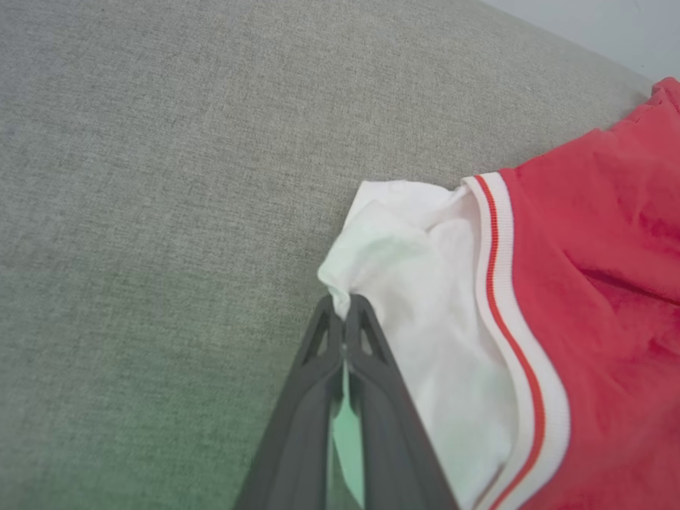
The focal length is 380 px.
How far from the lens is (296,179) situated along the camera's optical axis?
160 mm

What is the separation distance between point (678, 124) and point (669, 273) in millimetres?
156

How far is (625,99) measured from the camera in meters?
0.29

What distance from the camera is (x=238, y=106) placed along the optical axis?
171 mm

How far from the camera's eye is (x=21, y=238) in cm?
12.5

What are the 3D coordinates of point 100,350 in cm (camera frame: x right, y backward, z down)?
(-7.5, -11.7, 3.0)

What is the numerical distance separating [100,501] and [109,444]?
15 mm

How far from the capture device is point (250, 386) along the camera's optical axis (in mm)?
123

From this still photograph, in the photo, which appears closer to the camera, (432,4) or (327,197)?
(327,197)

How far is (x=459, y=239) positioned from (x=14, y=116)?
0.587 feet

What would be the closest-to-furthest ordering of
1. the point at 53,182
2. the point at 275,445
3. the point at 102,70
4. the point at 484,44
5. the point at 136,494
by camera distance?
the point at 275,445, the point at 136,494, the point at 53,182, the point at 102,70, the point at 484,44

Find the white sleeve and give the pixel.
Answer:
(413,284)

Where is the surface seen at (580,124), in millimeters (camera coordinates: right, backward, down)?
(157, -240, -85)

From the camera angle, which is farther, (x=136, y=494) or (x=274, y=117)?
(x=274, y=117)

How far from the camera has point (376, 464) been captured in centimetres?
6.0

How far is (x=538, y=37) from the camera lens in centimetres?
30.9

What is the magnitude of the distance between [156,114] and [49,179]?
48 millimetres

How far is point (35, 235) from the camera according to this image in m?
0.13
